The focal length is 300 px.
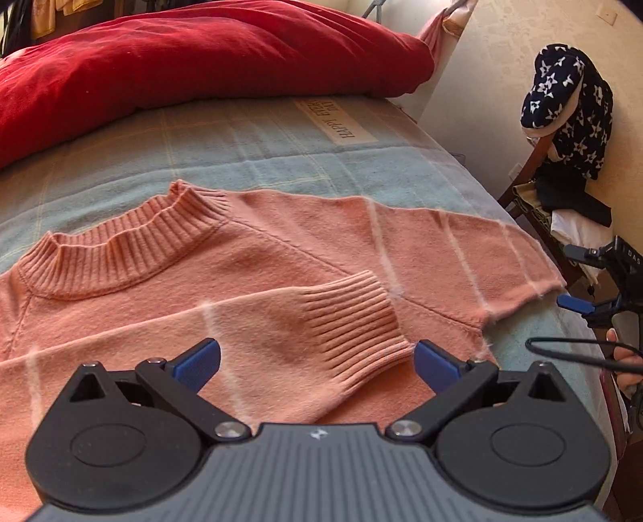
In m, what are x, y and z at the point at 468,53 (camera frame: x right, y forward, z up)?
(0.769, 1.080, 1.112)

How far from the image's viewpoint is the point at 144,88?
0.28 meters

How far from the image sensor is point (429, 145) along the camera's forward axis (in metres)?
0.47

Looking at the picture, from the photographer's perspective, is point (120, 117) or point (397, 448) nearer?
point (397, 448)

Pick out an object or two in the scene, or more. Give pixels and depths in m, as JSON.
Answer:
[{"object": "bed", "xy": [241, 149], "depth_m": 0.317}, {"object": "pink sweater", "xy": [281, 257], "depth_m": 0.224}]

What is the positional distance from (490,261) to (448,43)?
5.249 ft

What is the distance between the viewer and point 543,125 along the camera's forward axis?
2.047 feet

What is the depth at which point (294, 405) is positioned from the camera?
6.47 inches

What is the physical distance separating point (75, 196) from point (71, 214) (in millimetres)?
26

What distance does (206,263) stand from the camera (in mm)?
206

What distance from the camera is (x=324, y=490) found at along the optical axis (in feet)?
0.13

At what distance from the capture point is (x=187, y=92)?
0.33 metres

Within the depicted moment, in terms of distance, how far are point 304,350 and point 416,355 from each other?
0.248 feet

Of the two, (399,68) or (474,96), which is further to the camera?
(474,96)

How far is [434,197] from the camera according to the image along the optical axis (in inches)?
14.06

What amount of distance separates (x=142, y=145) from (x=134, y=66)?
0.367 ft

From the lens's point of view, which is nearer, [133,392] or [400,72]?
[133,392]

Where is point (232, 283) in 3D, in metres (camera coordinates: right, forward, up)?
(-0.060, 0.205, -0.009)
